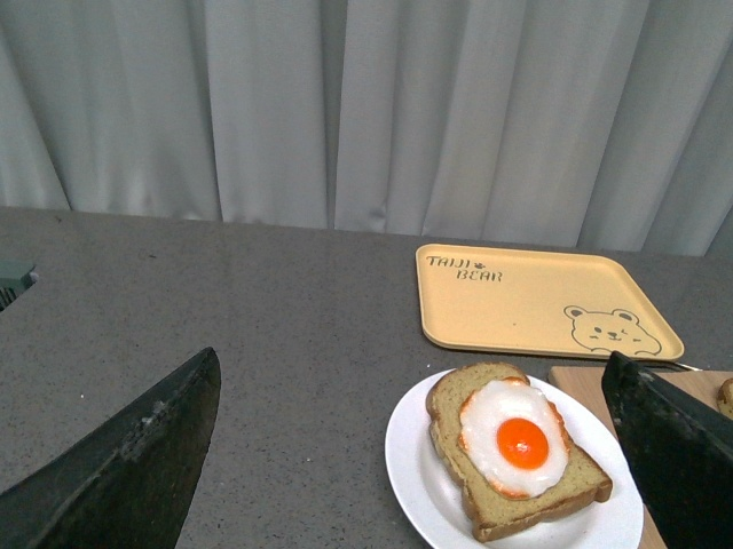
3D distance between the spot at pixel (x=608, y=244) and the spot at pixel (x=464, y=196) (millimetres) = 269
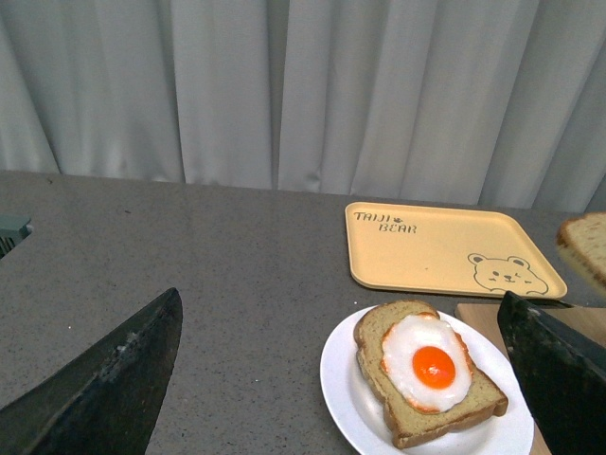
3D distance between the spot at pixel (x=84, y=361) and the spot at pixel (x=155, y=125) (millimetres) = 708
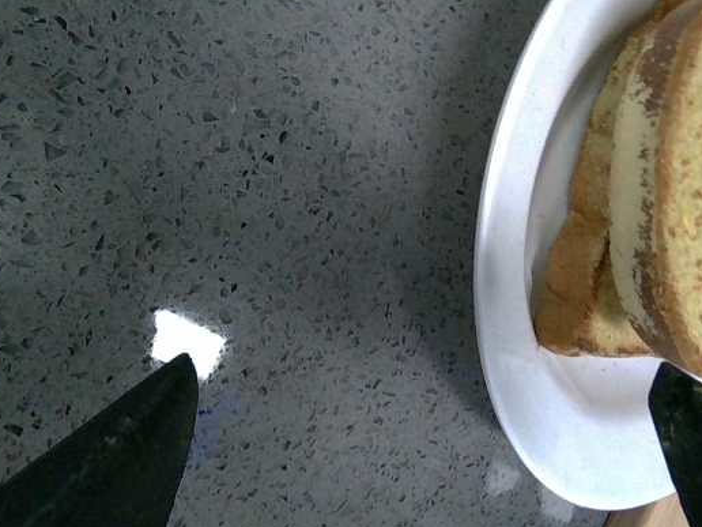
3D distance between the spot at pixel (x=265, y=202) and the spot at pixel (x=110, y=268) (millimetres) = 38
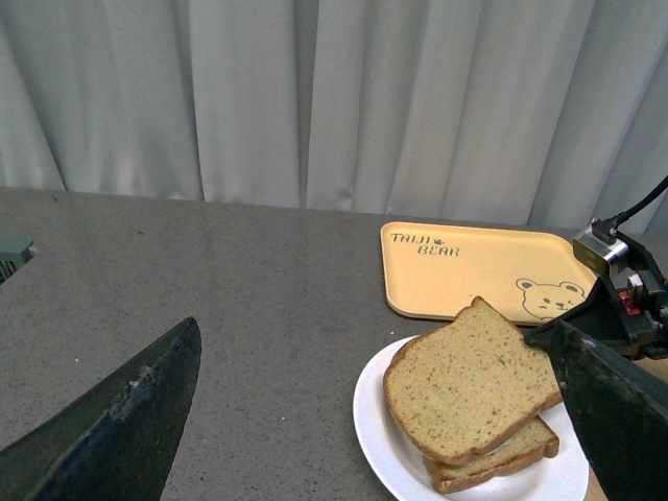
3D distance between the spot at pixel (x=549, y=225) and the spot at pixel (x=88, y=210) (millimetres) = 825
